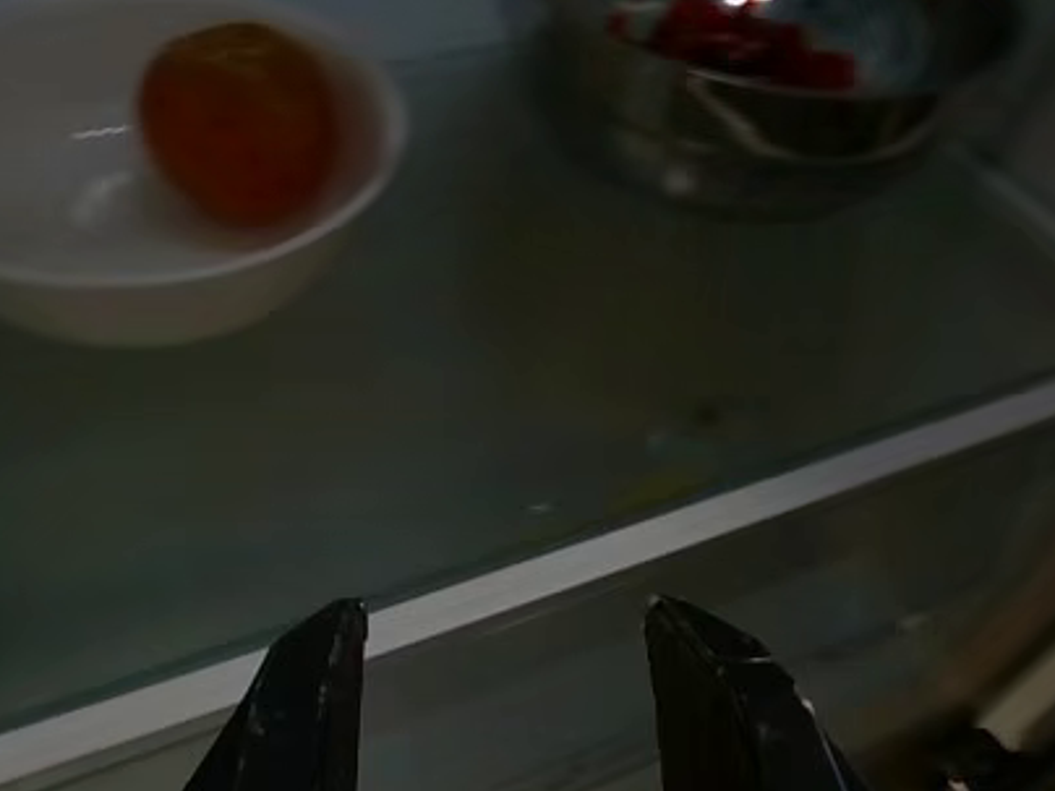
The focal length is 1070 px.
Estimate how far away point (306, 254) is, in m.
0.310
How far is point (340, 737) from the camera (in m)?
0.088
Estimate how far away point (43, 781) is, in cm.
23.1
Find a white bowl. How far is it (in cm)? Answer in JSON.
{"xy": [74, 231], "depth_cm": 34.0}
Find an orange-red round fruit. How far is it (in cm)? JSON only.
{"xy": [236, 100], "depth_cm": 32.2}
